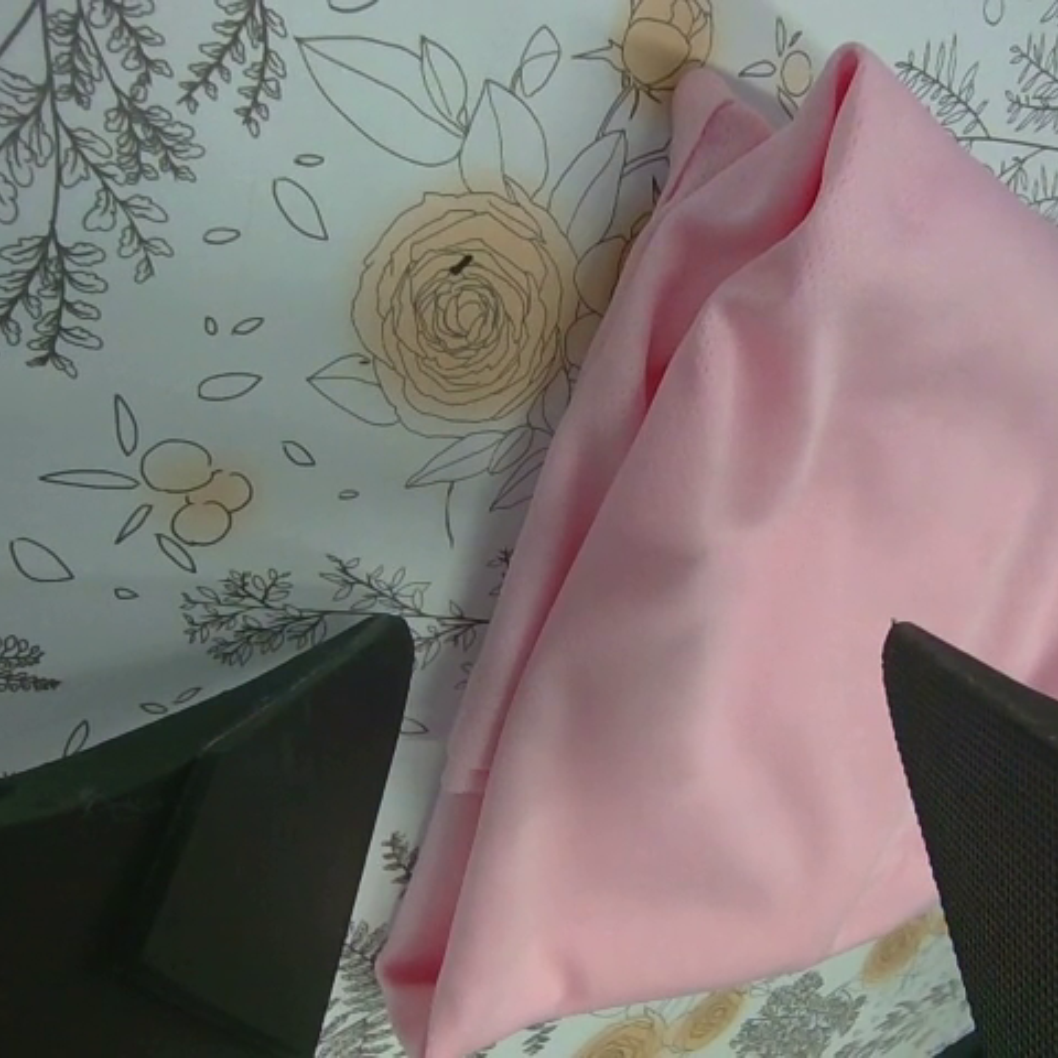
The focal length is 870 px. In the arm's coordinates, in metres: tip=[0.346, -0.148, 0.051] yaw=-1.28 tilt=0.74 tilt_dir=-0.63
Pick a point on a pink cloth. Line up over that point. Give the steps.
Pink cloth: at (869, 402)
Where the gripper would land: (592, 604)
Offset right in the image ≈ 0.058 m
Offset up in the image ≈ 0.032 m
Image right, in the arm's axes = (cos(yaw), sin(yaw)) = (cos(-1.28), sin(-1.28)) = (0.287, -0.958)
Image up, in the arm's axes = (-sin(yaw), cos(yaw)) = (0.958, 0.287)
Move = offset right × image right + offset up × image up = 0.058 × (0.287, -0.958) + 0.032 × (0.958, 0.287) = (0.047, -0.046) m
New position = tip + move = (0.346, -0.148) + (0.047, -0.046) = (0.393, -0.194) m
Distance to move = √(0.047² + (-0.046)²) = 0.066 m
Lined up before moving (within 0.02 m)? 0.066 ≥ 0.02, so no
